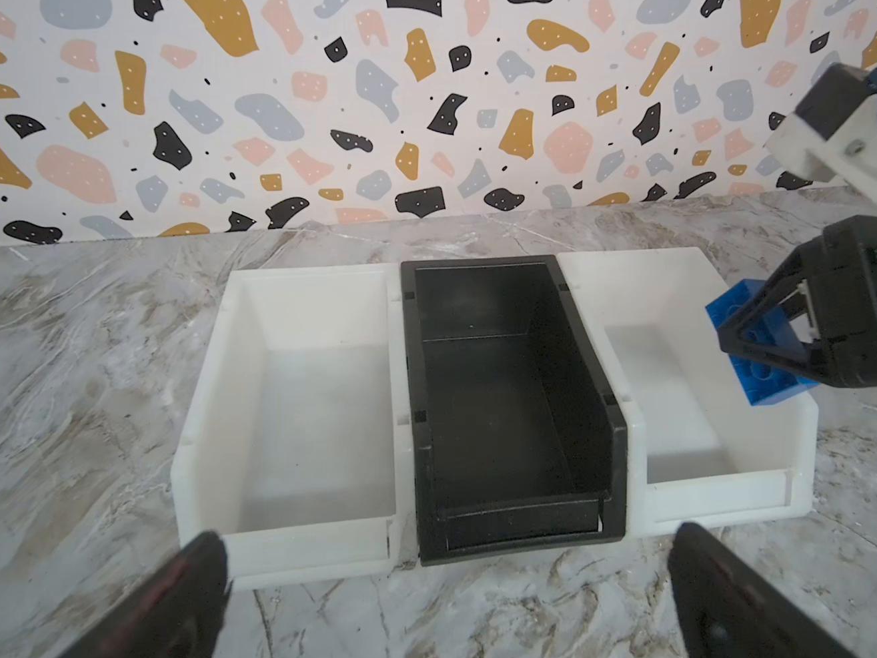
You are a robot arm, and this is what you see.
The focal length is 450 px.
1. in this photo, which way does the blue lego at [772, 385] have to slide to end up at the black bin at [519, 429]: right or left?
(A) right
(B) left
B
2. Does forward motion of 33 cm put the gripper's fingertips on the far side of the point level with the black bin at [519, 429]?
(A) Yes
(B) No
A
